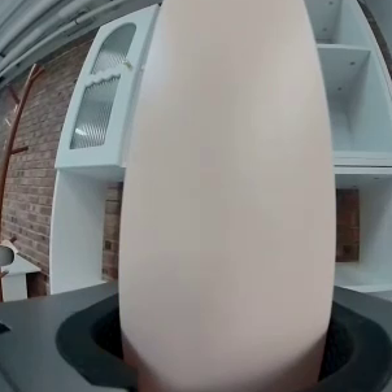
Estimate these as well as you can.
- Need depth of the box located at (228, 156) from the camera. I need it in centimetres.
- The box located at (228, 156) sits about 7.0 cm away.
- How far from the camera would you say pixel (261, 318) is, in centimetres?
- Looks like 6.4 cm.
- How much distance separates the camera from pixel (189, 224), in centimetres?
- Roughly 7.0 cm.
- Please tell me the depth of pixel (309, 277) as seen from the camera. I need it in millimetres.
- Depth: 61 mm.
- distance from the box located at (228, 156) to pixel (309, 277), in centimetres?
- The distance is about 5.4 cm.
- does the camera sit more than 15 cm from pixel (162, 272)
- no
